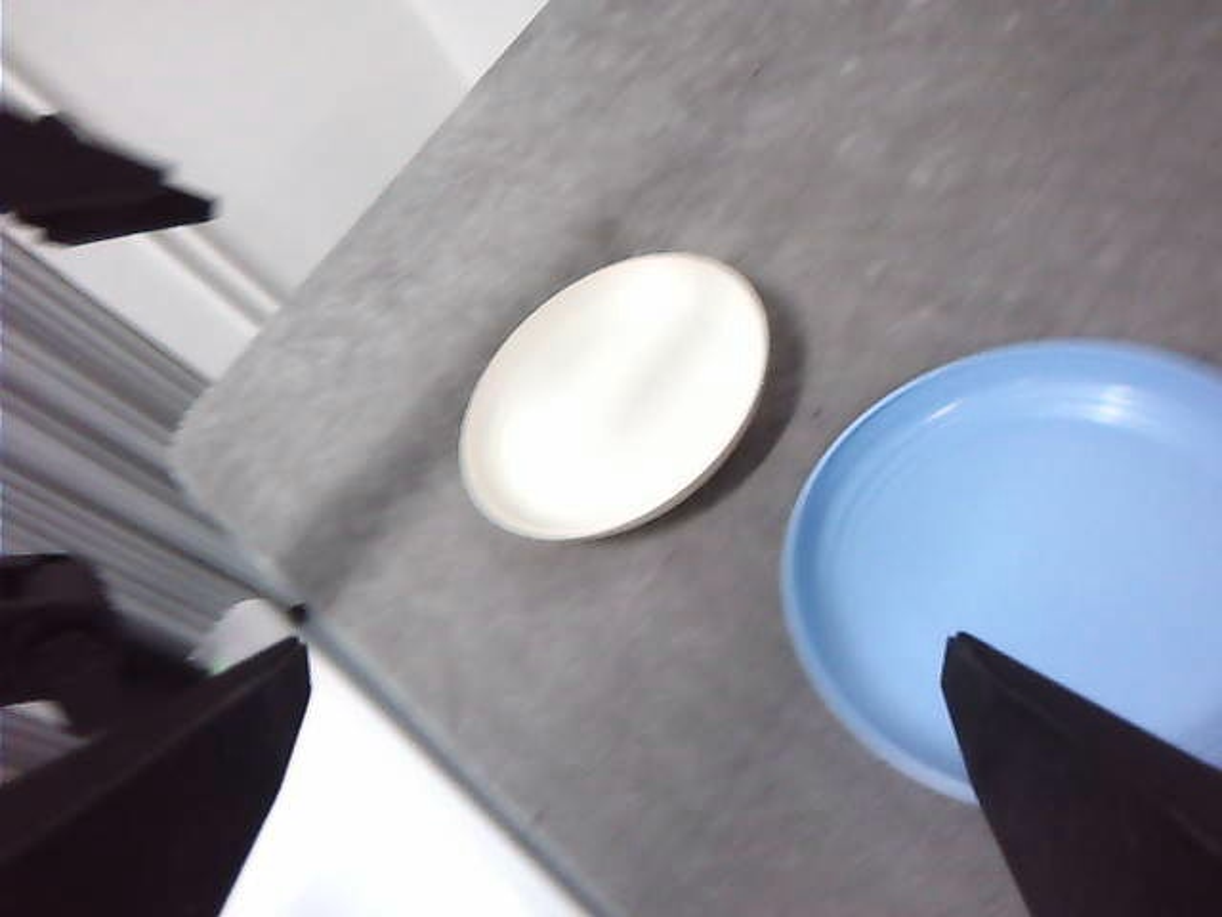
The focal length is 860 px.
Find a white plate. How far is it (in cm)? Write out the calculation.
Position in the image: (615, 392)
Edge pixels: (493, 522), (739, 276)
Span in the image = √((739 - 493)² + (522 - 276)²) = 348 px
Actual span ≈ 19.9 cm
Distance from the camera = focal length · actual span / span in the image = 860 · 19.9 / 348 = 49.2 cm
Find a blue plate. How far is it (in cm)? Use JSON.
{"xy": [1032, 554], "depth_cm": 35.5}
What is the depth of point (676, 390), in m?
0.494
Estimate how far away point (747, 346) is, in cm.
47.2
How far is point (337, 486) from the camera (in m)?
0.617
